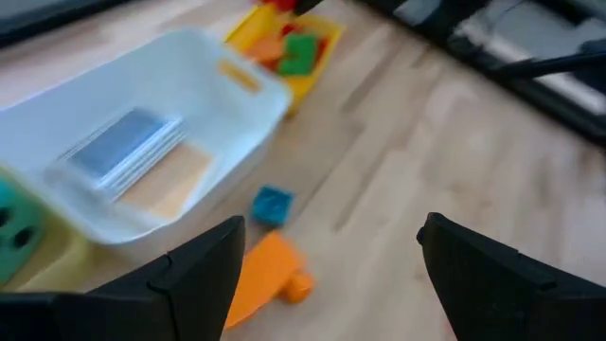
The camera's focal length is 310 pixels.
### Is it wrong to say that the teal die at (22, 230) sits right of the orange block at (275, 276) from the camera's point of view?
yes

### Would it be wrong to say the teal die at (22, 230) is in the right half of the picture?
yes

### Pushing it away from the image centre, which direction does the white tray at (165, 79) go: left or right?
left

